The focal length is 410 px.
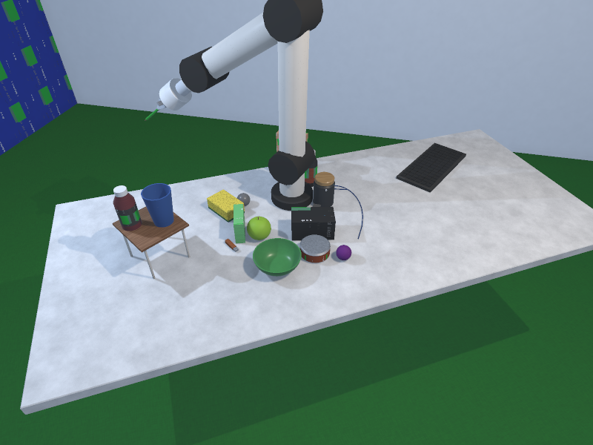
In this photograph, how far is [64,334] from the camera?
94.1 centimetres

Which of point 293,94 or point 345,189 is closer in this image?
point 293,94

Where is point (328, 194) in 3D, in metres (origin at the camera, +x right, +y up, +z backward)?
(0.098, 0.086, -1.256)

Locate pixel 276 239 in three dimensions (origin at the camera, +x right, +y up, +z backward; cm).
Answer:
(-5.4, -4.8, -112.5)

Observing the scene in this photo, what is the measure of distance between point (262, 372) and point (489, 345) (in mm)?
1107

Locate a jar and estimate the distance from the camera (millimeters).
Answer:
(324, 189), 1241 millimeters

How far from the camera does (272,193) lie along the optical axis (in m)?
1.303

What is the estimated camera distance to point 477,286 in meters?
2.265

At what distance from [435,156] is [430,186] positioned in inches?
7.88

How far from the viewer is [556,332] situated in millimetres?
2040

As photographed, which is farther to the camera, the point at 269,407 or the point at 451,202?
the point at 269,407

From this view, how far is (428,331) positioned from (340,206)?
1.081m

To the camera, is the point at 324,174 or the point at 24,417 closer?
the point at 324,174

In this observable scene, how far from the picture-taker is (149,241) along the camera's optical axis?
100.1 centimetres

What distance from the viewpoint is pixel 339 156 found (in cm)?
153.6

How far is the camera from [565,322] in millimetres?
2088

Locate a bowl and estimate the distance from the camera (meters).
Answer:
(276, 256), 1.127 meters

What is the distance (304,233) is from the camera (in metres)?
1.167

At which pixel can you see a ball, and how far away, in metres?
[343,252], 1.097 metres

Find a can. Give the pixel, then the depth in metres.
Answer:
(315, 248), 1.109 metres

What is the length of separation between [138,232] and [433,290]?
76.9 cm
